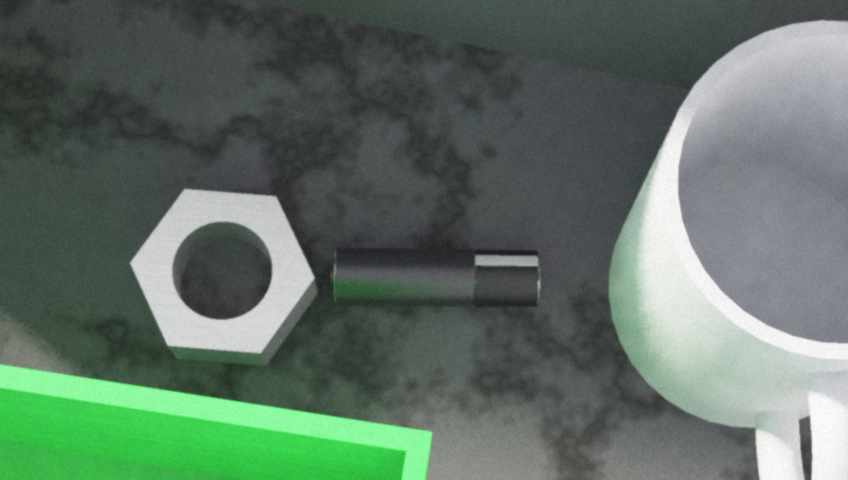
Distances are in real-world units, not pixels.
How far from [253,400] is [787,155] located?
145mm

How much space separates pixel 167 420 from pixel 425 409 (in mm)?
121

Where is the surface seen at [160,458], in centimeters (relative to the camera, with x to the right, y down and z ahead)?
(-6.2, 5.1, 48.8)

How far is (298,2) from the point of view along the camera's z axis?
1.740 feet

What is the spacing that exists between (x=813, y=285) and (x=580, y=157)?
66 millimetres

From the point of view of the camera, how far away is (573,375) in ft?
1.70

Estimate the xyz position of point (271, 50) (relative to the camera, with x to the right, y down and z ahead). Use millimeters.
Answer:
(-39, -49, 534)

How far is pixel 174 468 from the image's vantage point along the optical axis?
0.51 meters

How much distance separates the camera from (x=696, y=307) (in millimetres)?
424

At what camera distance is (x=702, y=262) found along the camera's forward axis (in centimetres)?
52.0

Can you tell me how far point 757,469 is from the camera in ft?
1.68

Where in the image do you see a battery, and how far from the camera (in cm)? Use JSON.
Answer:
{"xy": [436, 277], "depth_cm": 50.8}

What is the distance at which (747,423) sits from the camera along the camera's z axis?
0.51 m

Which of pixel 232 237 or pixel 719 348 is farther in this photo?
pixel 232 237

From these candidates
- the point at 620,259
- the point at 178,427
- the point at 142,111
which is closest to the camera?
the point at 178,427

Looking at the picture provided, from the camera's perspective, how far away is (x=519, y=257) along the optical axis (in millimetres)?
510

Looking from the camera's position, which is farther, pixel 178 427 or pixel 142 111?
pixel 142 111

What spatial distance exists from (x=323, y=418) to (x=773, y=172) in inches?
6.94
